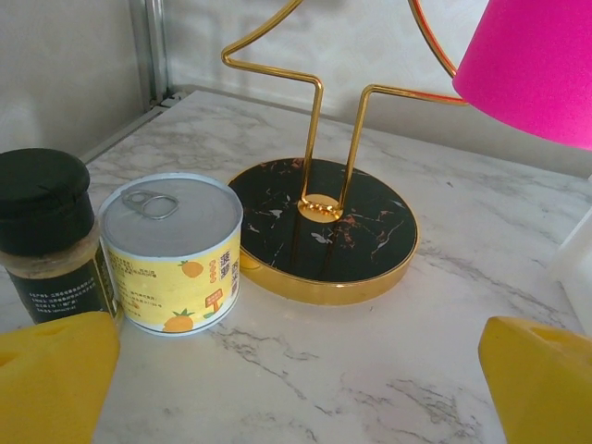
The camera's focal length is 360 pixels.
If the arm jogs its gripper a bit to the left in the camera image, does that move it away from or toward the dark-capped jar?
toward
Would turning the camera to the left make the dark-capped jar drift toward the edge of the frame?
no
